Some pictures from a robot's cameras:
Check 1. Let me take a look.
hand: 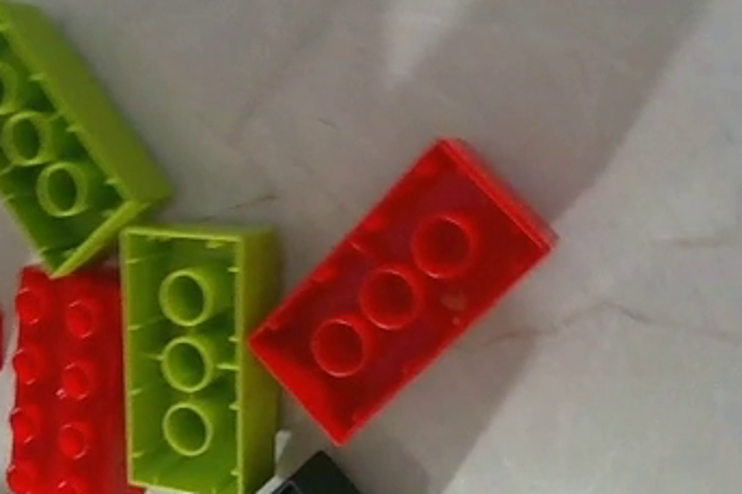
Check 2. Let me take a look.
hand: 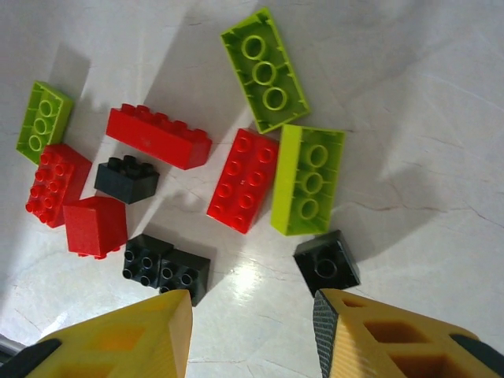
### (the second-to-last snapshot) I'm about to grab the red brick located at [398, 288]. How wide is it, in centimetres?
3.2 centimeters.

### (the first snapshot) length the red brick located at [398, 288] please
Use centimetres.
6.6 centimeters.

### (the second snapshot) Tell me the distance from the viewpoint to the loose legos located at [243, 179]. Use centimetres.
19.7 centimeters.

